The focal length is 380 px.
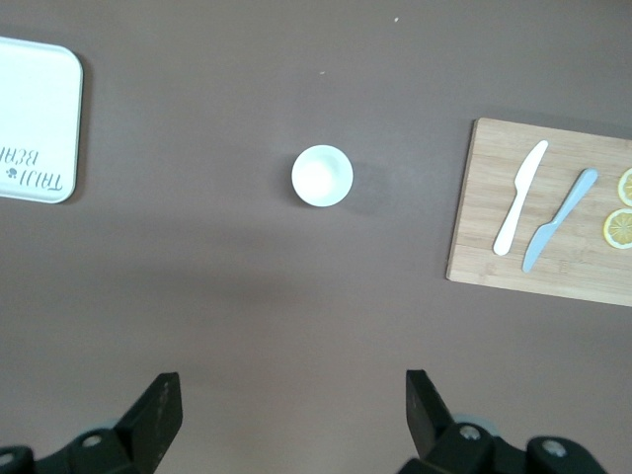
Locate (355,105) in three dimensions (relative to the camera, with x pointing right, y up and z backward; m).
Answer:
(0.053, 0.191, -0.547)

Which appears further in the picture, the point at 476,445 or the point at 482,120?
the point at 482,120

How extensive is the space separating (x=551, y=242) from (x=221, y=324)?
506 millimetres

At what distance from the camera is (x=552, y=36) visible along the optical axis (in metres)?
0.535

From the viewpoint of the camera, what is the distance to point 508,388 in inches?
23.46

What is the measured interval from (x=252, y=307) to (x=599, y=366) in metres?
0.549

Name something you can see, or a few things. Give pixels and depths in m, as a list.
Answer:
- wooden cutting board [548, 211]: 0.550 m

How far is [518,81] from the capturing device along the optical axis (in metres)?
0.542

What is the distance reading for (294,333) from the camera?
586mm

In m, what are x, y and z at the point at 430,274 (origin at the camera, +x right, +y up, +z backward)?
(0.168, -0.053, -0.575)

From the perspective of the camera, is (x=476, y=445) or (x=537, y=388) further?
(x=537, y=388)

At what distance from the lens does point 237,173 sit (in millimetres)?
558

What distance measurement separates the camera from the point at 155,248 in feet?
1.873

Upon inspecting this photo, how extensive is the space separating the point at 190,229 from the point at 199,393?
0.850 ft

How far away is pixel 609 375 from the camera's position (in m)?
0.592

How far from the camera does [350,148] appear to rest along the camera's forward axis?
1.818 feet

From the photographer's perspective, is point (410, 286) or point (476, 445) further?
point (410, 286)

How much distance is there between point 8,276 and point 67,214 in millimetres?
136
